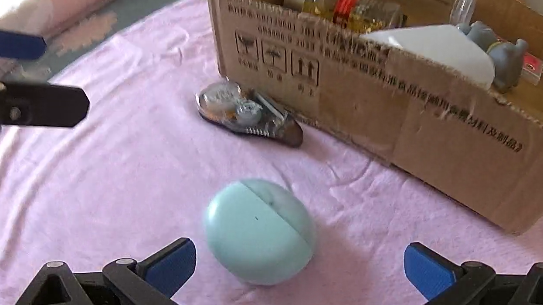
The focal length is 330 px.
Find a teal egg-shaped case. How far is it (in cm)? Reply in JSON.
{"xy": [260, 233], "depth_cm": 14.9}
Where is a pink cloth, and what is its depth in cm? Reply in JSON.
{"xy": [94, 196], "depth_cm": 18.1}
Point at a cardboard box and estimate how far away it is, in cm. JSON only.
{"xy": [443, 126], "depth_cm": 15.4}
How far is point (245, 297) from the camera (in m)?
0.150
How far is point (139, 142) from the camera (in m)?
0.210
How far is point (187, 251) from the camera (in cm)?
11.9
